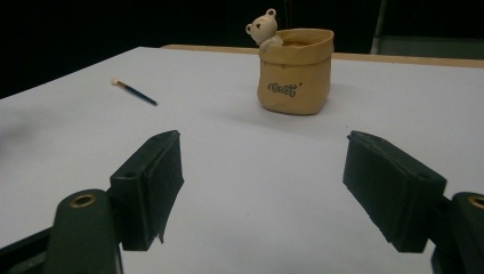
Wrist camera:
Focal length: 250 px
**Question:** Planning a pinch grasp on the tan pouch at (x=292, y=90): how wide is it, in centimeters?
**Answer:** 7.3 centimeters

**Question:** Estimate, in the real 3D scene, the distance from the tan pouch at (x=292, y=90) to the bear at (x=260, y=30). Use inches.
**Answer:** 2.7 inches

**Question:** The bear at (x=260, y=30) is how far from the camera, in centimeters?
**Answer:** 24.2 centimeters

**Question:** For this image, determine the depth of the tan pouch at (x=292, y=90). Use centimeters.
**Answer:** 25.8 centimeters

